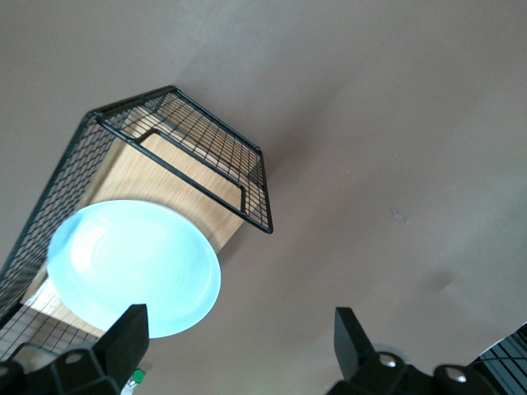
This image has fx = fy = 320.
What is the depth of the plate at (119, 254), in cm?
33.7
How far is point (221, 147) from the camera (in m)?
0.367
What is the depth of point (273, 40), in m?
0.421
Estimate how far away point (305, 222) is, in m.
0.538
